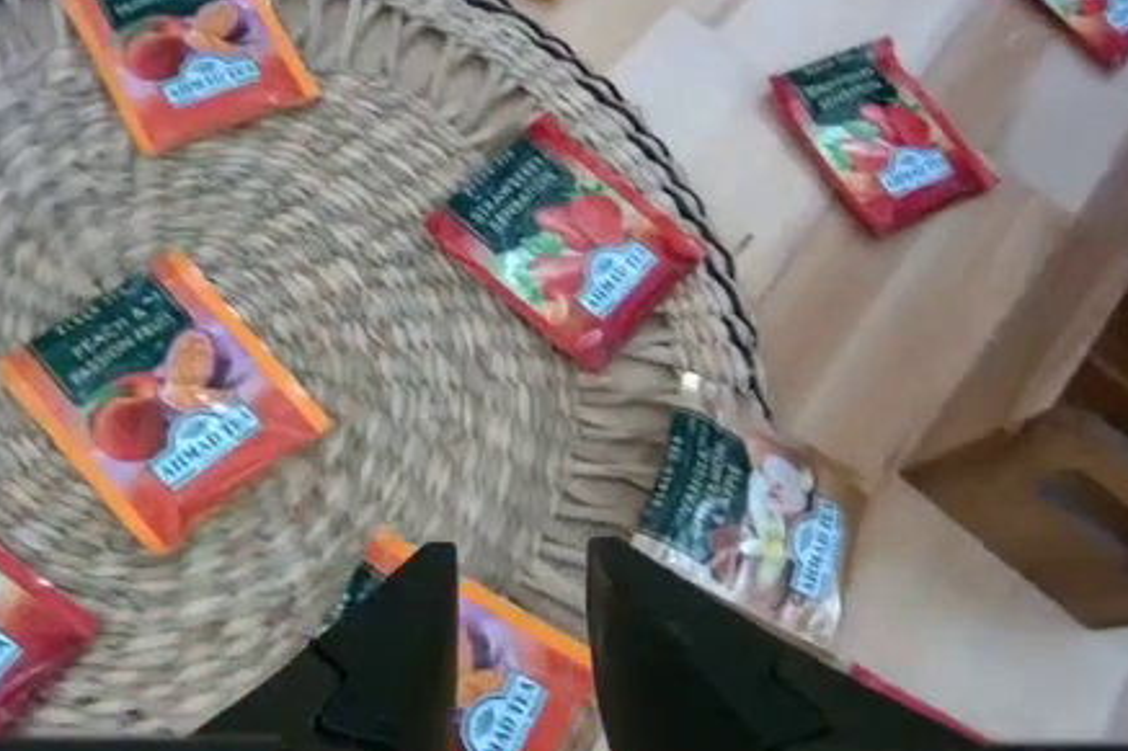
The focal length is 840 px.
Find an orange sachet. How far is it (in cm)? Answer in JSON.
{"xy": [151, 385], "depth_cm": 24.4}
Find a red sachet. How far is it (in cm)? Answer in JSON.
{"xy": [891, 153], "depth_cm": 31.5}
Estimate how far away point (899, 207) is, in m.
0.31
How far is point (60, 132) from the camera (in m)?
0.28
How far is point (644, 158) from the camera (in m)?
0.30
